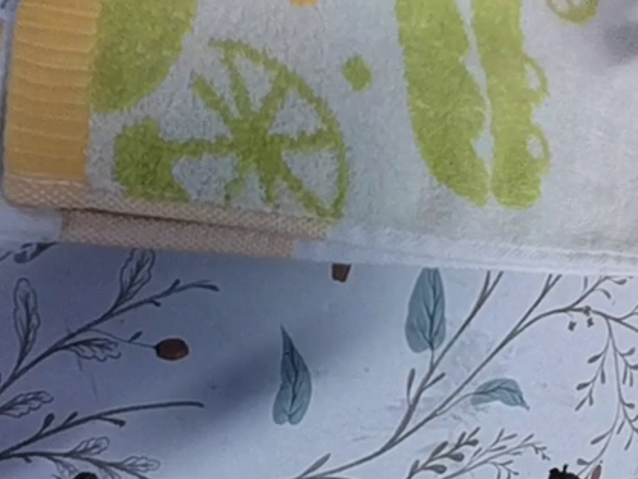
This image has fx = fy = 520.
* **distance from camera to the spot at (583, 201):** 15.4 cm
* **the spot at (112, 274) to the spot at (602, 135) straight line:** 15.8 cm
* **the spot at (602, 135) camera depth:** 15.8 cm
* **depth of the spot at (192, 389):** 12.6 cm
* **the spot at (39, 216) camera distance:** 9.7 cm
* **the spot at (363, 32) depth:** 12.6 cm
* **the spot at (84, 228) distance to camera:** 10.5 cm
